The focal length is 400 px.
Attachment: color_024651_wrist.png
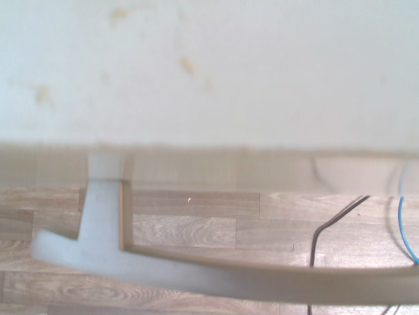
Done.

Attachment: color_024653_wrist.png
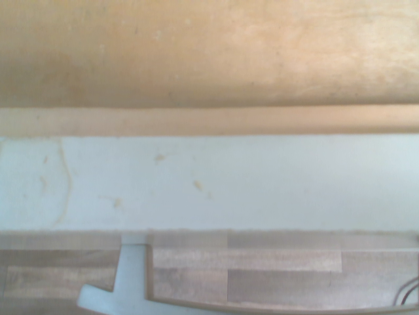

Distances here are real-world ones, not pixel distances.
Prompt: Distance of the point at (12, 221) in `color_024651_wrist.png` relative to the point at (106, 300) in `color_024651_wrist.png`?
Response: 27.3 cm

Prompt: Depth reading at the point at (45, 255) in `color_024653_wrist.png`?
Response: 90.1 cm

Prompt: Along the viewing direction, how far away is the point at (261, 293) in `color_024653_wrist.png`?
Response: 86.6 cm

